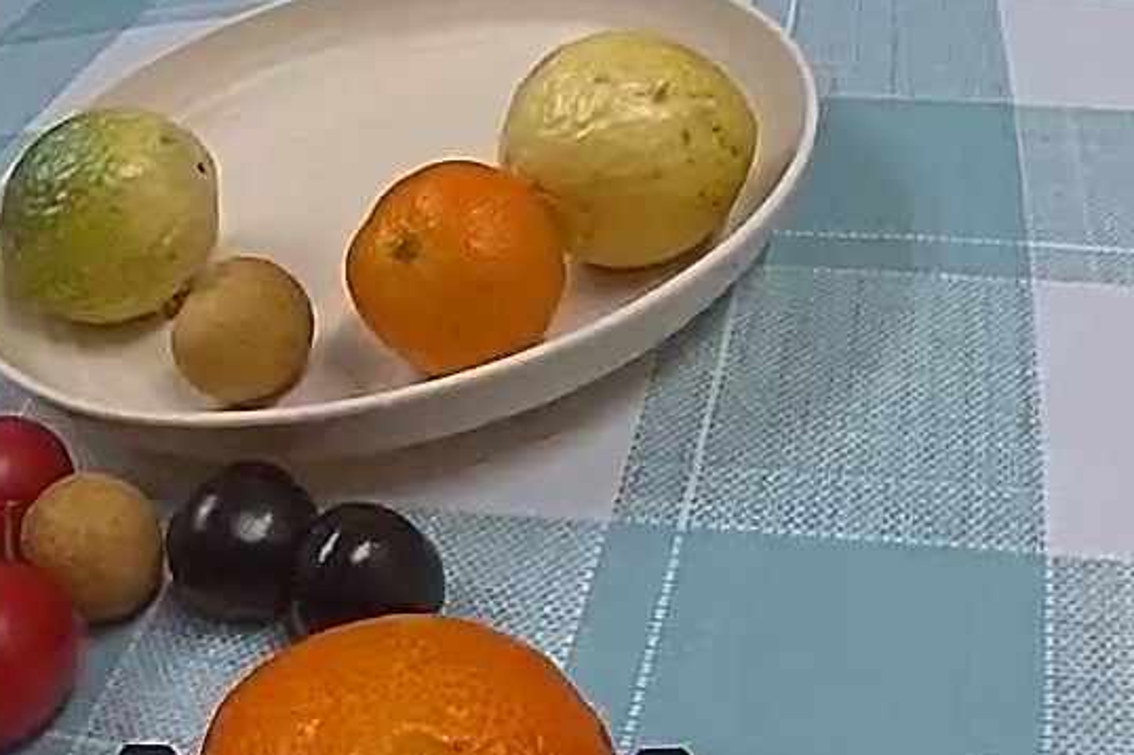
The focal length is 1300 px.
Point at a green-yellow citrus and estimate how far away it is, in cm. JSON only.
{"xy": [112, 214], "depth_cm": 26.2}
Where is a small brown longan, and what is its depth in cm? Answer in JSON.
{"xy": [243, 330], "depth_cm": 24.2}
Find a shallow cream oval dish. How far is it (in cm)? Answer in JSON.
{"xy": [289, 133], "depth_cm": 33.5}
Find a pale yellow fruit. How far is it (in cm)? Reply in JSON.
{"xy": [633, 150], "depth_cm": 22.5}
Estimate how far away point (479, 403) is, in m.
0.211
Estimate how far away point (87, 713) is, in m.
0.208
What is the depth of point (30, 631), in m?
0.197
